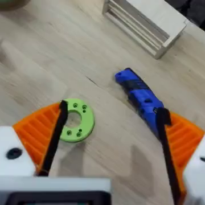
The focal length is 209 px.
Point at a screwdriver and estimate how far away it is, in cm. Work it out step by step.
Location: (139, 99)
Opposite edges: (135, 107), (153, 93)
Apparent span = sqrt((153 - 135)**2 + (107 - 93)**2) = 23 px
Actual span ~ 4.9 cm
Depth = focal length * actual span / apparent span = 209 * 4.9 / 23 = 44.5 cm
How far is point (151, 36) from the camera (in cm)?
49.0
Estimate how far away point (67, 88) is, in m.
0.454
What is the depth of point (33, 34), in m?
0.482
